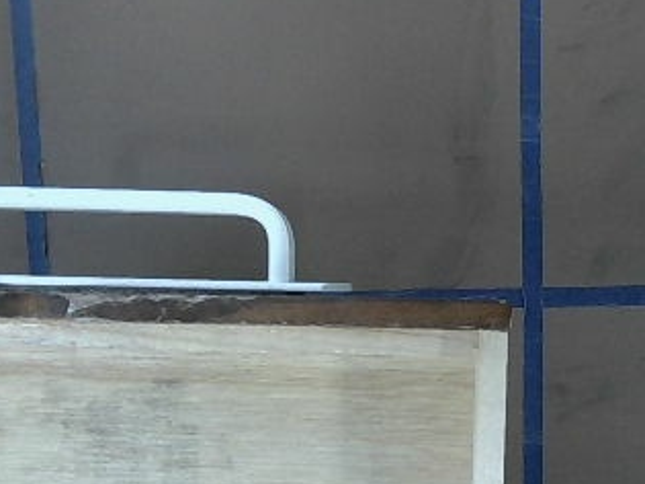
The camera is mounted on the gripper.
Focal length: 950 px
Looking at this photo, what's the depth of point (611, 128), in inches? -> 17.6 inches from the camera.
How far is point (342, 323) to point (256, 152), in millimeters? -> Estimated: 193 millimeters.
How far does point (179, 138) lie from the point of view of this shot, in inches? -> 18.9 inches or so.
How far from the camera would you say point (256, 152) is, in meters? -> Roughly 0.475 meters from the viewpoint.
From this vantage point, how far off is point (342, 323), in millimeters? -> Point (342, 323) sits about 299 millimeters away.
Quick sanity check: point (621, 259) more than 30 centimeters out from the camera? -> yes
